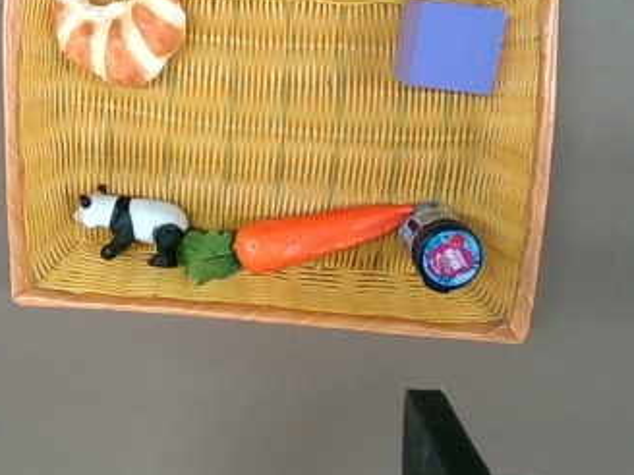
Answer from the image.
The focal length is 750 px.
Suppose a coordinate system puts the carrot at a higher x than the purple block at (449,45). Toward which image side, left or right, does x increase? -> Left
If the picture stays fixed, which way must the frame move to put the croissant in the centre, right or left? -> Left
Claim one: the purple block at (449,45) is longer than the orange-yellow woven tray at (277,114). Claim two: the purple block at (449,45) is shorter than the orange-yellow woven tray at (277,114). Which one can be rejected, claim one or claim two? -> Claim one
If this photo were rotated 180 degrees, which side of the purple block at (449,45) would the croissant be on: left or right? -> Right
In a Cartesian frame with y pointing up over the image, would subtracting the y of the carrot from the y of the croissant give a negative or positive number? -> Positive
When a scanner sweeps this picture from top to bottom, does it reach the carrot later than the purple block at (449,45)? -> Yes
